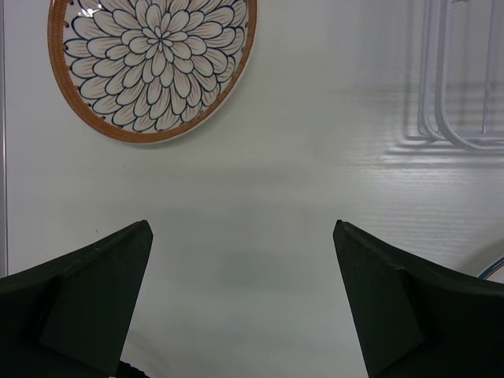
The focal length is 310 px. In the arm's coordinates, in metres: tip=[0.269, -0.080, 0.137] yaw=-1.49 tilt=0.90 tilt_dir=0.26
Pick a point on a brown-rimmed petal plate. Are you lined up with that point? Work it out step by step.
Brown-rimmed petal plate: at (153, 67)
Going straight down, the gripper lands at: (278, 211)
Error right in the image ≈ -0.117 m
Error up in the image ≈ 0.137 m
Image right, in the arm's axes = (cos(yaw), sin(yaw)) = (cos(-1.49), sin(-1.49)) = (0.081, -0.997)
Image up, in the arm's axes = (-sin(yaw), cos(yaw)) = (0.997, 0.081)
Move = error right × image right + error up × image up = -0.117 × (0.081, -0.997) + 0.137 × (0.997, 0.081) = (0.127, 0.128) m
Target = tip + move = (0.269, -0.080) + (0.127, 0.128) = (0.396, 0.048) m
Length of the move = √(0.127² + 0.128²) = 0.180 m
Lined up (within 0.02 m)? 0.180 ≥ 0.02, so no
